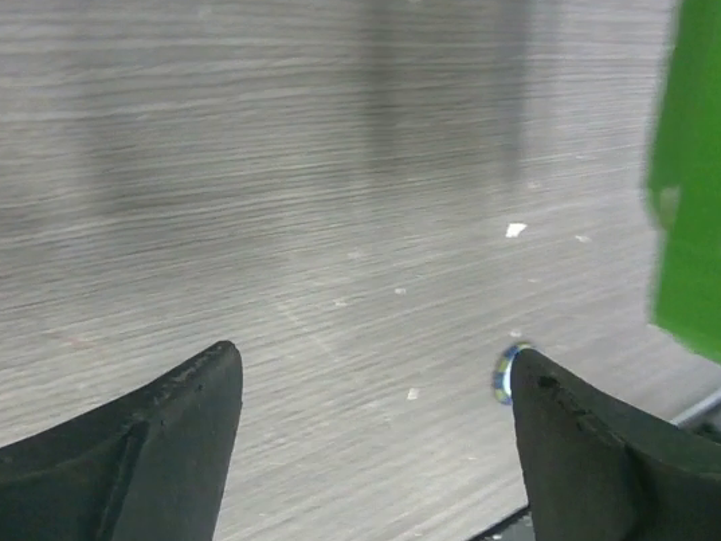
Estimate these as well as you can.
greater camera distance (the surface at (544, 67), the surface at (612, 376)) - The surface at (612, 376).
the surface at (305, 387) depth from viewpoint - 26.2 cm.
the surface at (623, 19) observed depth - 33.7 cm.
distance from the surface at (544, 67) to the surface at (305, 387) - 20.8 cm.
